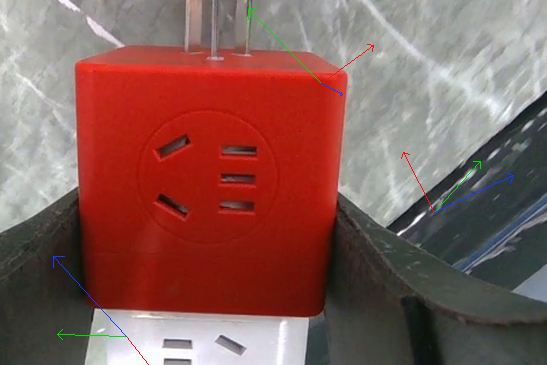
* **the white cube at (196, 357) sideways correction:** 0.4 centimetres to the left
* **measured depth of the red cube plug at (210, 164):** 11.4 centimetres
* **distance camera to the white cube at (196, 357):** 13.6 centimetres
